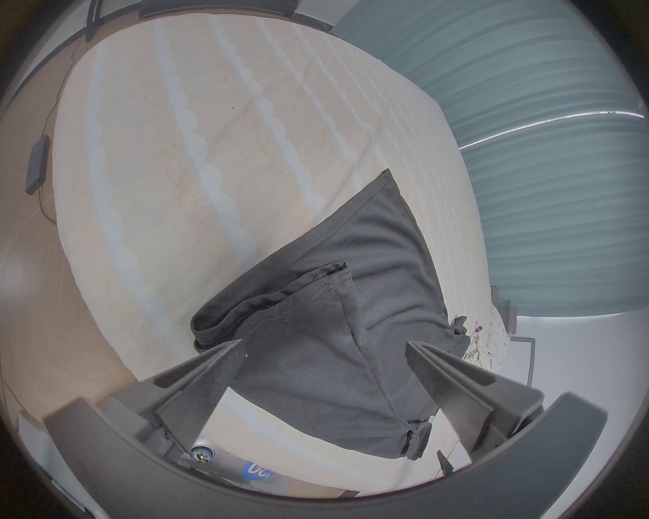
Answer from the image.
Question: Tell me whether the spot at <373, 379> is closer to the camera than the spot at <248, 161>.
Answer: No

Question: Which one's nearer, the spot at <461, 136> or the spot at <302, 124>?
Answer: The spot at <302, 124>

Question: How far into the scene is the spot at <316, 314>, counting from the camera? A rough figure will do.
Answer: Approx. 6in

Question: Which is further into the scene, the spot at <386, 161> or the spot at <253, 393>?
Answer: The spot at <386, 161>

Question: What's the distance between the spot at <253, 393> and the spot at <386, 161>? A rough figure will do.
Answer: Approx. 13in

